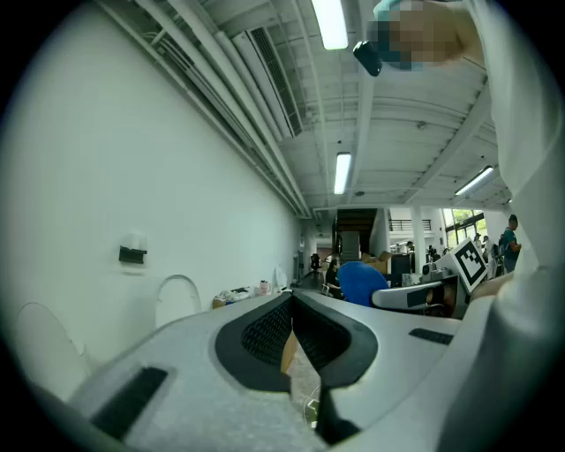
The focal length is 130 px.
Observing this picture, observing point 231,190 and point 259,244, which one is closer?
point 231,190

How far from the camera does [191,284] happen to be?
846mm

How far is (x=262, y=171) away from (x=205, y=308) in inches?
79.03

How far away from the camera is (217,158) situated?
128.5 cm

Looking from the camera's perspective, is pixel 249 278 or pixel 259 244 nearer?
pixel 249 278

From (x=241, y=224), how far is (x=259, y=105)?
141.2 cm

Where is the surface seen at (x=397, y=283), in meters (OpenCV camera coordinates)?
(2.853, 1.436, 2.675)

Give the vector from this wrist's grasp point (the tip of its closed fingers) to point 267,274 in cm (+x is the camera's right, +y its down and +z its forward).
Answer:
(-33.5, 81.8, 225.4)

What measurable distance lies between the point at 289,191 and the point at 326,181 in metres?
0.848

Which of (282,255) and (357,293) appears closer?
(357,293)

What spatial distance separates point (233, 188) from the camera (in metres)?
1.566

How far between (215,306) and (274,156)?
2036 millimetres

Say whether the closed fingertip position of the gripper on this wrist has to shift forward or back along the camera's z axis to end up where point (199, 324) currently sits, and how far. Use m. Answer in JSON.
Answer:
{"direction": "back", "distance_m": 0.054}

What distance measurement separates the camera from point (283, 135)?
1.505 m

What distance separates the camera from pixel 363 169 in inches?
89.03

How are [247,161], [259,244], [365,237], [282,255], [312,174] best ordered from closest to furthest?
[247,161]
[259,244]
[312,174]
[282,255]
[365,237]

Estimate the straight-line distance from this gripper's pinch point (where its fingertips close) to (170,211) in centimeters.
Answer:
118.9

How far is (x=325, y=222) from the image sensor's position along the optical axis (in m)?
4.793

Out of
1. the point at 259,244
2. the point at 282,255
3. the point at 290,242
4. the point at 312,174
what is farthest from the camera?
the point at 290,242

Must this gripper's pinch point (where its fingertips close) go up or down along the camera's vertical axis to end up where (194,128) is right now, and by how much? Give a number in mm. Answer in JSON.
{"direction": "up", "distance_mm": 1005}

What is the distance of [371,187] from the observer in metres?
2.710

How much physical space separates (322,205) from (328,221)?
4.065 ft

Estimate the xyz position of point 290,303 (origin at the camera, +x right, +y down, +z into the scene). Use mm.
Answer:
(4, 60, 98)

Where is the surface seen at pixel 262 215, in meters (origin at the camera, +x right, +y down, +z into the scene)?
(-0.394, -0.202, 2.247)

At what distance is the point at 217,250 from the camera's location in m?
1.329

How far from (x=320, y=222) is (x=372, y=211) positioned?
5.799ft

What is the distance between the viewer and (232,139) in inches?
53.02
